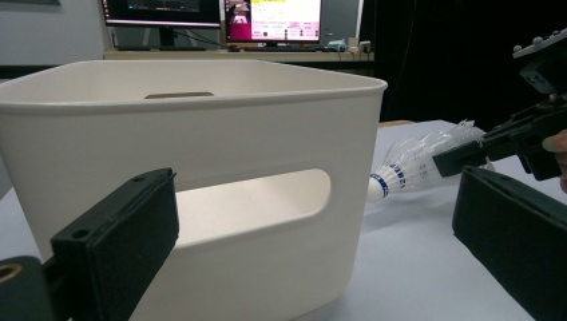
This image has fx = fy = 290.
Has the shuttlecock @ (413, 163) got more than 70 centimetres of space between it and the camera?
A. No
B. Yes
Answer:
A
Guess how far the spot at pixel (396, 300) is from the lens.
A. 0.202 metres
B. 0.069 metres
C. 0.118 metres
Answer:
A
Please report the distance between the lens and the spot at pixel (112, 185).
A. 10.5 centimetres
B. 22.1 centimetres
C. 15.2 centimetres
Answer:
A
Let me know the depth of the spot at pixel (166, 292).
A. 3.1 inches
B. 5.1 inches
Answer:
B
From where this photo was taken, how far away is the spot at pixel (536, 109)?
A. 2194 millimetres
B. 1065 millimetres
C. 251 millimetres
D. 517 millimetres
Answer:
C
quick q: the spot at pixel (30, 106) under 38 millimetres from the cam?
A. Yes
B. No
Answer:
B
